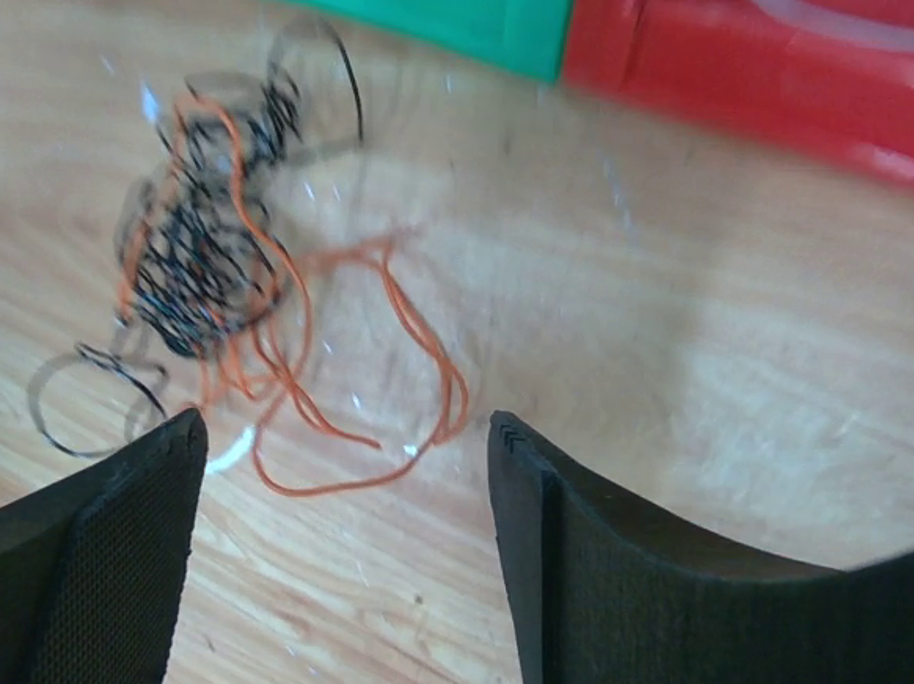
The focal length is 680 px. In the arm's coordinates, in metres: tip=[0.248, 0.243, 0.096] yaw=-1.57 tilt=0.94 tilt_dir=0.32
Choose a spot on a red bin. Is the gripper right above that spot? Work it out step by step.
Red bin: pixel (815, 93)
Spot straight below the gripper: (451, 402)
Offset right in the picture ≈ 0.094 m
Offset up in the picture ≈ 0.073 m
Picture right, in the arm's axes = (cos(yaw), sin(yaw)) = (cos(-1.57), sin(-1.57)) = (0.001, -1.000)
Picture up, in the arm's axes = (-sin(yaw), cos(yaw)) = (1.000, 0.001)
Move = offset right * picture right + offset up * picture up = 0.094 * (0.001, -1.000) + 0.073 * (1.000, 0.001) = (0.073, -0.094) m
Target = tip + move = (0.248, 0.243) + (0.073, -0.094) = (0.321, 0.149) m
Distance to move = sqrt(0.073^2 + (-0.094)^2) = 0.119 m
Lined up (within 0.02 m)? 0.119 >= 0.02, so no
